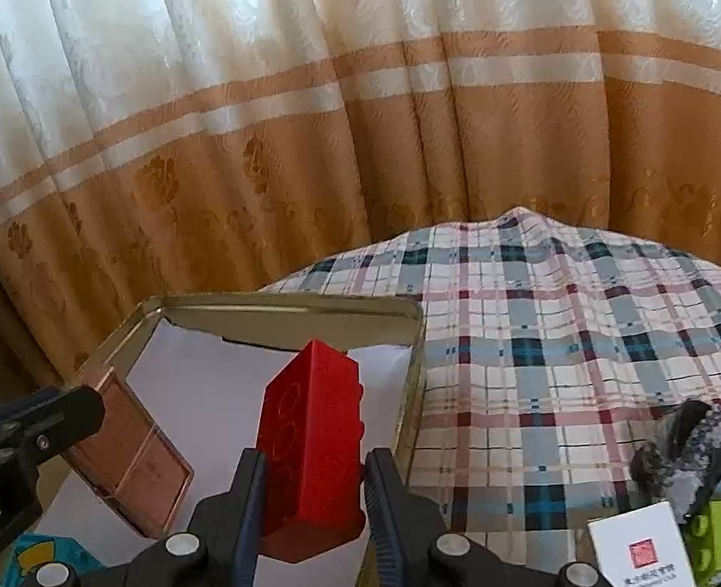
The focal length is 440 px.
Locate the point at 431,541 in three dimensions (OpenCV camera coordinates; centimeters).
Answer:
(1.5, 4.8, 7.5)

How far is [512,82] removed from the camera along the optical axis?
441 millimetres

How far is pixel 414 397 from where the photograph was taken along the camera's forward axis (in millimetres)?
191

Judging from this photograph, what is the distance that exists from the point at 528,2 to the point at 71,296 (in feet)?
3.11

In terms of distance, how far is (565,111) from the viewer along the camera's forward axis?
431mm

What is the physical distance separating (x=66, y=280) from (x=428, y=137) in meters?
0.75

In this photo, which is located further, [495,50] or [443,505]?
[495,50]

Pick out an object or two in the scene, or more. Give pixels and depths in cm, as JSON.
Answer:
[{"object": "tin", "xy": [280, 304], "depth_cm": 27.2}, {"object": "checked cloth", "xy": [556, 357], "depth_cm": 24.8}, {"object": "red studded brick", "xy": [315, 421], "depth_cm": 11.3}, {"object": "white card", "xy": [649, 577], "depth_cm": 10.9}]

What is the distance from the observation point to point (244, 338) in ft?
0.94

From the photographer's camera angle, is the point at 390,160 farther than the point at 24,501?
Yes

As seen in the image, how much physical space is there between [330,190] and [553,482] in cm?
47.7

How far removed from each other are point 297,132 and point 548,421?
0.48m

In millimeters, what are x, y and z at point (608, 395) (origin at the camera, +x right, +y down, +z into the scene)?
(143, 53, 215)

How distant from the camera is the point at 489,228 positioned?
1.266 ft

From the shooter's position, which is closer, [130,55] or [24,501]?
[24,501]

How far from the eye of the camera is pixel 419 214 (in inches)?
22.34

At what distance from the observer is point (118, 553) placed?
16.2 cm

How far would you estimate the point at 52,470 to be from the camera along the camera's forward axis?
193mm
